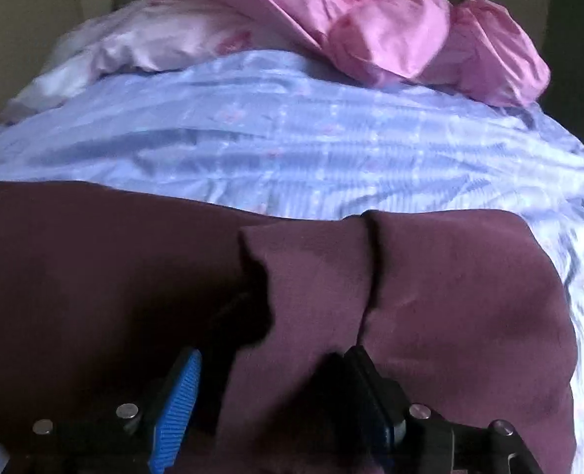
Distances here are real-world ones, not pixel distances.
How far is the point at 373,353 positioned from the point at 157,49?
0.60 m

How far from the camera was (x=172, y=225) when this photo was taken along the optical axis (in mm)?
214

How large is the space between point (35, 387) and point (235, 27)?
0.58 metres

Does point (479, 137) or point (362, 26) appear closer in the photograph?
point (479, 137)

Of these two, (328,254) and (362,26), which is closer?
(328,254)

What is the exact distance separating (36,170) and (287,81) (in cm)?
38.9

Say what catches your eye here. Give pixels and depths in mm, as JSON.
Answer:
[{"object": "pants", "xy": [70, 275], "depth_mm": 185}, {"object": "ribbed cuff", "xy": [308, 275], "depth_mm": 105}, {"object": "pale flowered pillow", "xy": [149, 42], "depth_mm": 445}]

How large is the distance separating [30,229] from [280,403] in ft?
0.85

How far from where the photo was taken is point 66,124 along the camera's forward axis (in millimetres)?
370

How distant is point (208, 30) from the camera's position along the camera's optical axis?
1.485 feet

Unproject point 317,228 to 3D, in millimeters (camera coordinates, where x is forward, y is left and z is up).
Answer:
(122, -10, 4)

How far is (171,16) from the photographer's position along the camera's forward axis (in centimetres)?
44.9

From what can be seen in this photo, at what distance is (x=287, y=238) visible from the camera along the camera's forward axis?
0.11 meters

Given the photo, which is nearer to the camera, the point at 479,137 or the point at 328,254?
the point at 328,254

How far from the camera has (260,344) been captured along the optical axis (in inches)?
3.78

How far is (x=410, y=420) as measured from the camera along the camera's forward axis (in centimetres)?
6.7

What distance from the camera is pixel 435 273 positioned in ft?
0.39

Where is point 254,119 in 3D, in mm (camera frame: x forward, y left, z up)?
(306, 38, 126)
